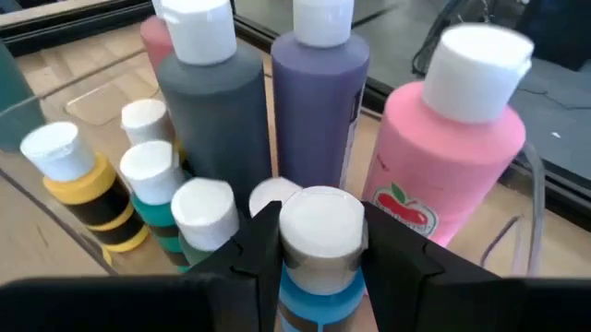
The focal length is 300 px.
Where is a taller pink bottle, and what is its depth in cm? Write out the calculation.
Location: (452, 136)
Edges: (403, 87), (507, 165)
Size in pixels = sqrt((507 - 403)**2 + (165 - 87)**2) = 130 px
True size ~ 4.6 cm
Depth = focal length * true size / size in pixels = 300 * 4.6 / 130 = 10.6 cm
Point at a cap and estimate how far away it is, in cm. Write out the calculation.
Location: (481, 61)
Edges: (461, 121), (493, 26)
Size in pixels = sqrt((493 - 461)**2 + (121 - 26)**2) = 100 px
True size ~ 3.1 cm
Depth = focal length * true size / size in pixels = 300 * 3.1 / 100 = 9.3 cm
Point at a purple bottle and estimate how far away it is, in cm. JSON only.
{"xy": [319, 54], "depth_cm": 13.9}
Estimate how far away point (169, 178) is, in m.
0.147
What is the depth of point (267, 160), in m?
0.180
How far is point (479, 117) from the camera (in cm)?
9.9
